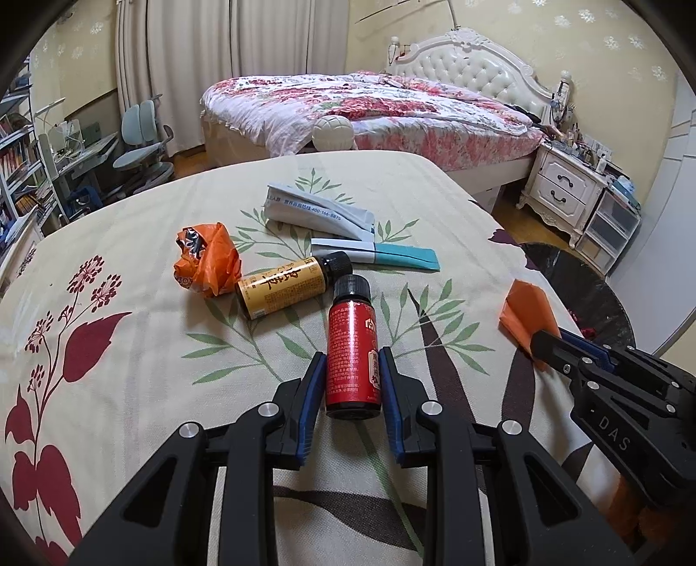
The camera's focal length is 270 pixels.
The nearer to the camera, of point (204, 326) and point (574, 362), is point (574, 362).
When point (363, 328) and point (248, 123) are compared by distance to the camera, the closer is point (363, 328).
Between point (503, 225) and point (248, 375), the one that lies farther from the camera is point (503, 225).
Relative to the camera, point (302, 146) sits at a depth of 546 mm.
